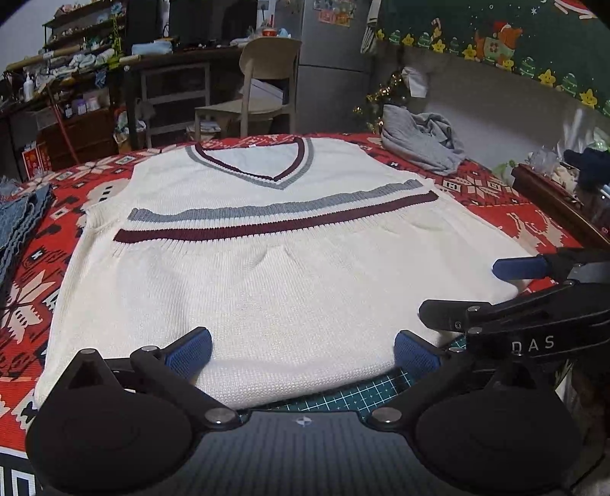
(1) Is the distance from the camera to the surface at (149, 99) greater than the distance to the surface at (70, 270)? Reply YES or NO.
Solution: YES.
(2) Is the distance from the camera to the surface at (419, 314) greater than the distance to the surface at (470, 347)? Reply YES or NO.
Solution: YES.
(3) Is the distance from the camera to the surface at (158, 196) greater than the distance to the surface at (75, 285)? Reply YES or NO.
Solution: YES.
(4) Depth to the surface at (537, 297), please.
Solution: 107mm.
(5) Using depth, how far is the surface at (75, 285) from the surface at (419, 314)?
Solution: 255mm.
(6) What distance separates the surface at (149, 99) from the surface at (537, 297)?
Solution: 1974mm.
